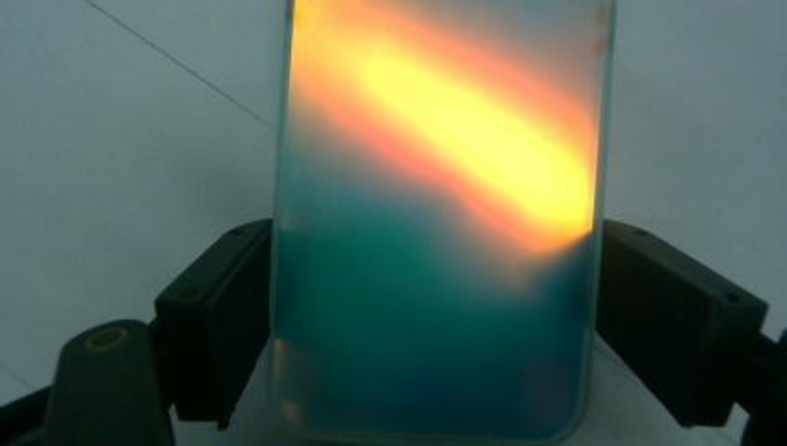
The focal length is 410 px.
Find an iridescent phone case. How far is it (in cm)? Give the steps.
Position in the image: (438, 210)
Opposite edges: (275, 210), (599, 228)
Span in pixels = √((599 − 275)² + (228 − 210)²) = 324 px
Physical span ≈ 6.8 cm
Depth = focal length × physical span / span in pixels = 410 × 6.8 / 324 = 8.6 cm
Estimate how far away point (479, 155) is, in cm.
8.5
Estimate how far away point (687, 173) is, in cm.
10.4
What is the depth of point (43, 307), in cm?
10.7
